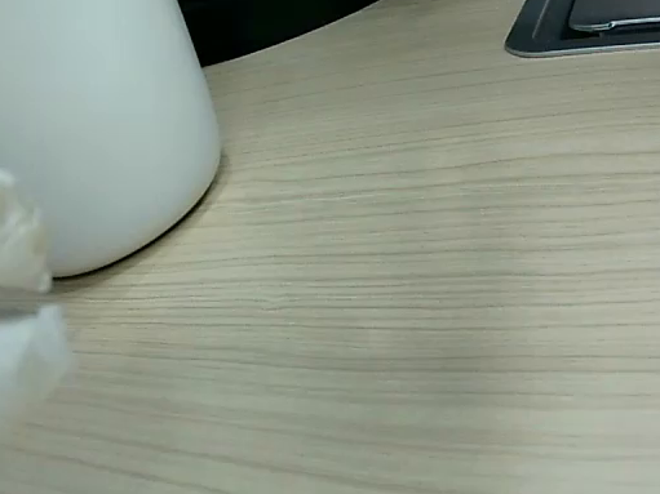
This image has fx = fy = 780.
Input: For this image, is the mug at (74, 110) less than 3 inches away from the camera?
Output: no
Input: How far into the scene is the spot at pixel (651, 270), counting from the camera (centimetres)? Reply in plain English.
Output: Seen from the camera, the spot at pixel (651, 270) lies at a depth of 13.2 centimetres.
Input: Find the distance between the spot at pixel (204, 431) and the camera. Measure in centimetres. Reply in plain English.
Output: The estimated depth of the spot at pixel (204, 431) from the camera is 13.9 centimetres.
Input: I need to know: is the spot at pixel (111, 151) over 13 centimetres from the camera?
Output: yes
